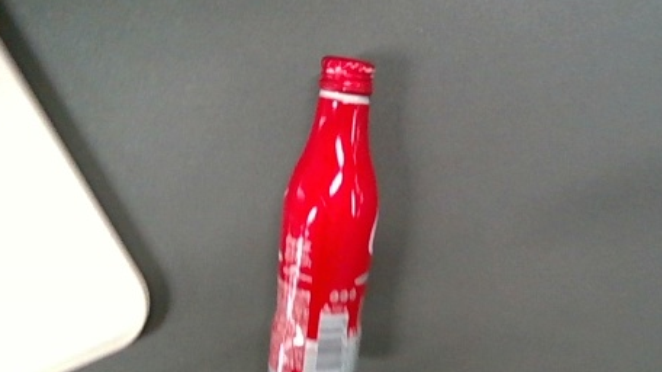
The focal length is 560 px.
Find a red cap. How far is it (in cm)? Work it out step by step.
Location: (346, 74)
Endpoints: (321, 72), (372, 78)
Apparent span = √((372 - 321)² + (78 - 72)²) = 51 px
Actual span ≈ 2.5 cm
Depth = focal length × actual span / apparent span = 560 × 2.5 / 51 = 27.5 cm
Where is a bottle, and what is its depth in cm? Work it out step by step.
Location: (330, 199)
Endpoints: (282, 224), (374, 232)
Apparent span = √((374 - 282)² + (232 - 224)²) = 92 px
Actual span ≈ 4.8 cm
Depth = focal length × actual span / apparent span = 560 × 4.8 / 92 = 29.2 cm
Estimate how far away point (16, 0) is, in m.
0.305
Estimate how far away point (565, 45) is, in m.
0.312
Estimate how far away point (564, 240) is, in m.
0.339
